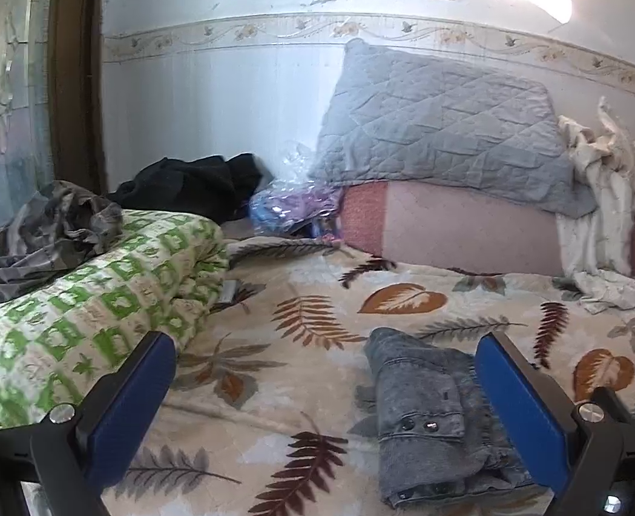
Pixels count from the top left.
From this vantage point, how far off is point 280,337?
About 21.6 inches from the camera.
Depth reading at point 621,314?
22.8 inches.
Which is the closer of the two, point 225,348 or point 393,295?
The closer one is point 225,348.
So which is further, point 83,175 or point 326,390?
Point 83,175 is more distant.
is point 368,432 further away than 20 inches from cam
No
